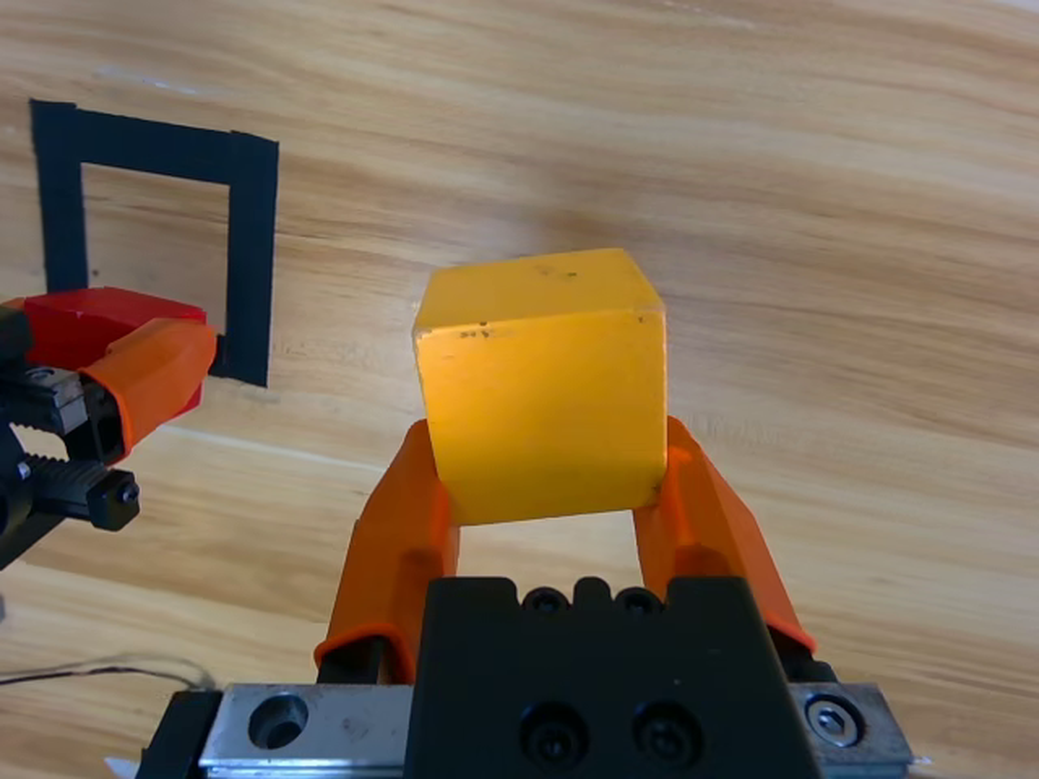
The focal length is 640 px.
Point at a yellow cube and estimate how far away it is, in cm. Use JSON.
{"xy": [543, 349], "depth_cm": 11.1}
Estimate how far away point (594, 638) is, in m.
0.07
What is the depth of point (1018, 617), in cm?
28.3
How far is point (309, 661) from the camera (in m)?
0.33
